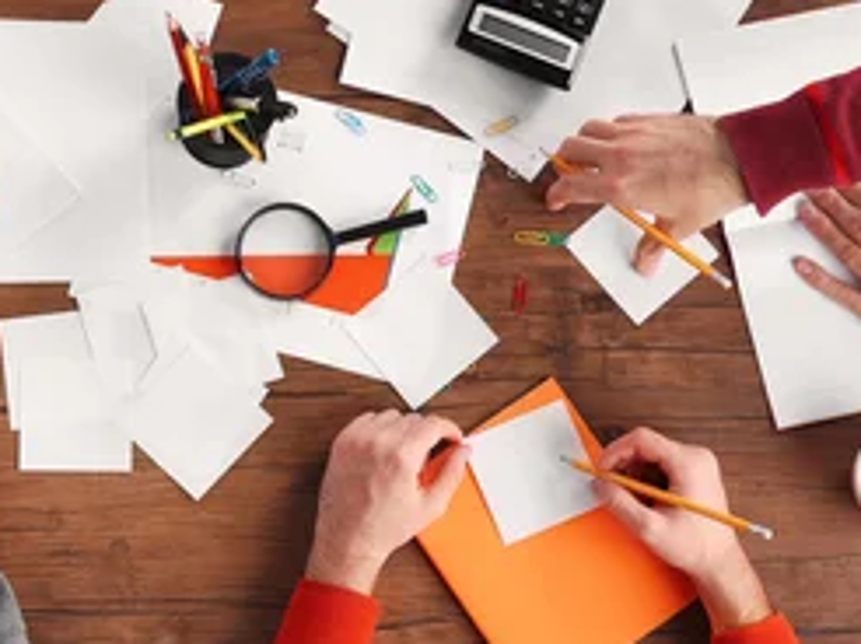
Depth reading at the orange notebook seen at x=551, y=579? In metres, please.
1.74
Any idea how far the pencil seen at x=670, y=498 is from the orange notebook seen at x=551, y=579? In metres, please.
0.11
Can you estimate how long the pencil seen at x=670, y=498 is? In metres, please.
0.17
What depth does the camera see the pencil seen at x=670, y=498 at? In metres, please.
1.70
